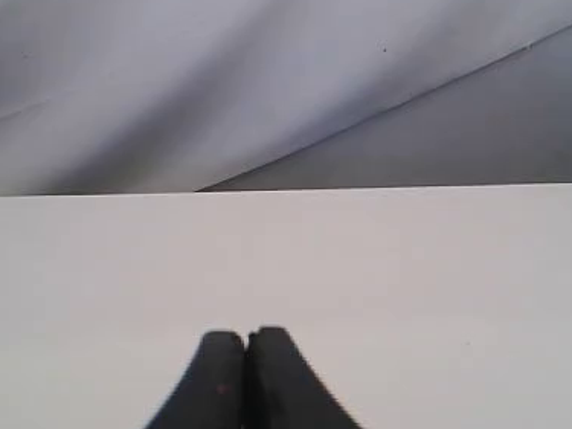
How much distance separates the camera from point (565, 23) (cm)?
About 90.3 centimetres from the camera.
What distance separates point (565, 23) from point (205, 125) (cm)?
My estimate is 43.7 centimetres.
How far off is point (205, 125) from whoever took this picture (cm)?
It's roughly 91.4 centimetres from the lens.
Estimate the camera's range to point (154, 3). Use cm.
85.0 centimetres or so.
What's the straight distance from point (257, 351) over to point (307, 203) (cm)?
I get 57.5 centimetres.
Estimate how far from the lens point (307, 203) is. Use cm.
I'd estimate 68.0 centimetres.
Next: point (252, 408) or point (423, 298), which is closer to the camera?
Point (252, 408), by the look of it.
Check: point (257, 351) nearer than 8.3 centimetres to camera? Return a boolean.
false
